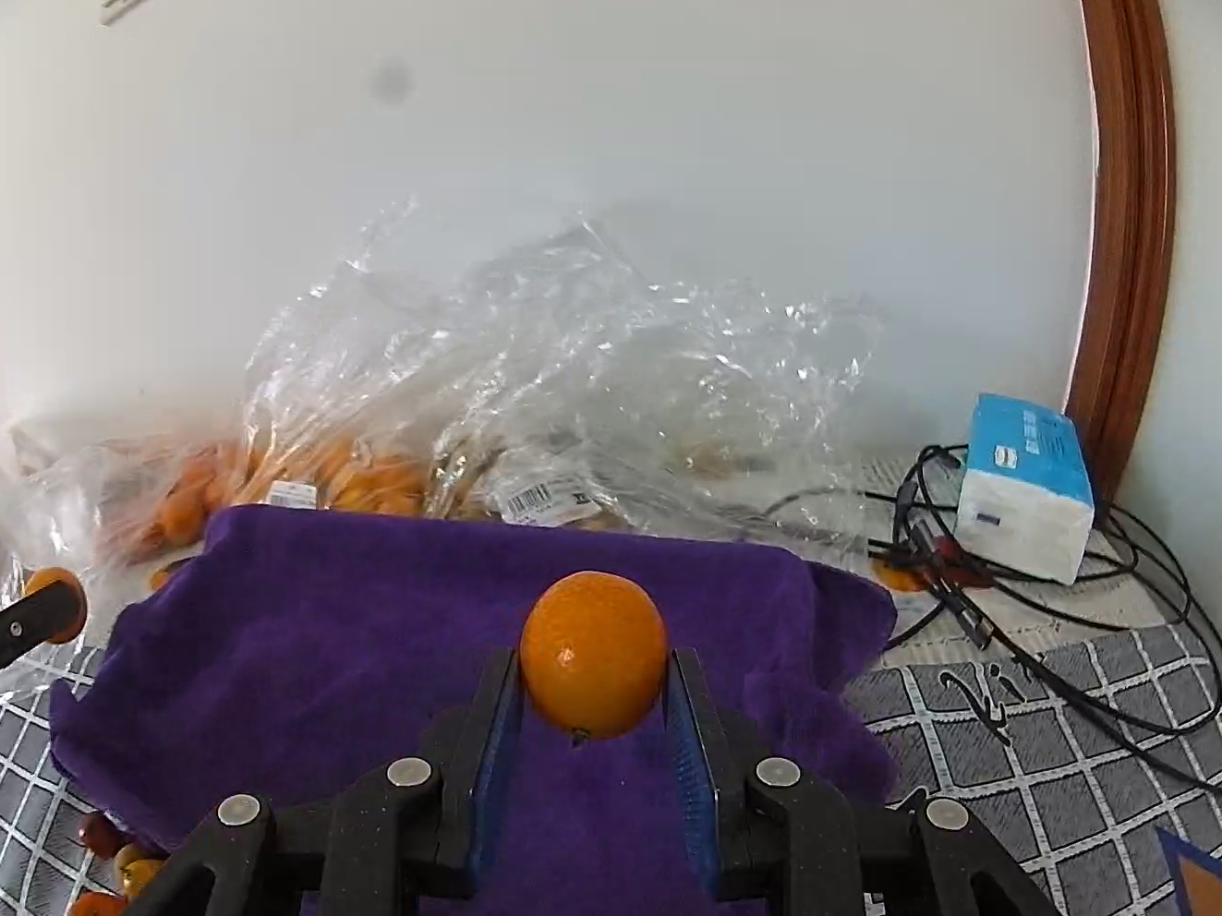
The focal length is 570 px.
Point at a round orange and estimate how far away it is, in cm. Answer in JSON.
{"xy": [594, 647], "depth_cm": 10.8}
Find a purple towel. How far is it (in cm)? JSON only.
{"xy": [296, 659], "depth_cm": 26.0}
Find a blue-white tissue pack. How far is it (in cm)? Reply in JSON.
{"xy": [1025, 510], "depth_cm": 25.4}
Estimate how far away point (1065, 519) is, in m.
0.238
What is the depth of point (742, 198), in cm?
32.1
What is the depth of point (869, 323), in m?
0.299
